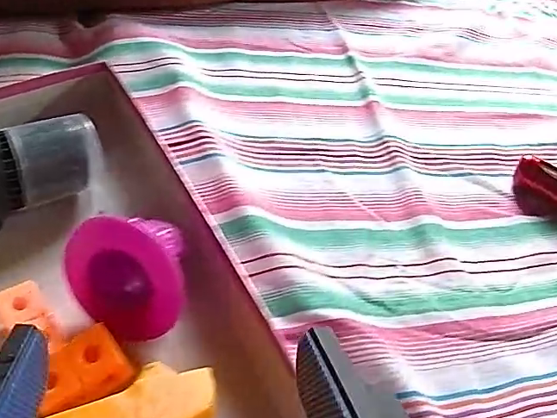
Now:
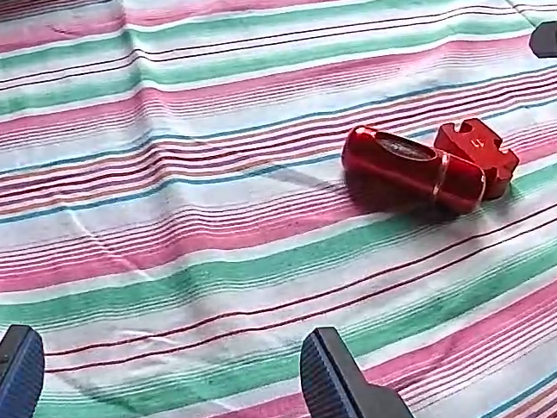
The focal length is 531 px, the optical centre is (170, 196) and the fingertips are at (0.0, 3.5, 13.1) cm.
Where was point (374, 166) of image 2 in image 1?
[534, 184]
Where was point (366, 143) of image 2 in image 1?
[532, 166]
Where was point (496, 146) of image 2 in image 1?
out of view
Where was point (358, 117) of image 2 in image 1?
[520, 152]
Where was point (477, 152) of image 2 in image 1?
out of view
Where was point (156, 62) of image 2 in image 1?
[375, 84]
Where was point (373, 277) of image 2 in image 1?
[535, 255]
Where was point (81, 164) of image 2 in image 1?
[332, 143]
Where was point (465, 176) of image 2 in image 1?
out of view
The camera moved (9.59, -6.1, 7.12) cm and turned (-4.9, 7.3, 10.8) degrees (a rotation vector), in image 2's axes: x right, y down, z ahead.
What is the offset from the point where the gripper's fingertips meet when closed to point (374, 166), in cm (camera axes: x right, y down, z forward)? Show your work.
Match in image 1: (534, 184)
Lens distortion: too large to triangulate
Depth ≈ 23.8 cm
Right of the camera ≈ 9.7 cm
Down from the camera ≈ -1.4 cm
From the fingertips = (right, down, depth) - fingertips = (9.7, -1.4, 23.8) - (0.0, 3.5, 13.1) = (9.7, -4.9, 10.7) cm
Is that point where the fingertips would close? no
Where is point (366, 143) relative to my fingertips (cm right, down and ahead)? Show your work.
Match in image 1: (532, 166)
Lens distortion: too large to triangulate
Depth ≈ 23.9 cm
Right of the camera ≈ 9.3 cm
Down from the camera ≈ -2.5 cm
From the fingertips = (right, down, depth) - fingertips = (9.3, -2.5, 23.9) - (0.0, 3.5, 13.1) = (9.3, -6.0, 10.8) cm
Is that point where the fingertips would close? no
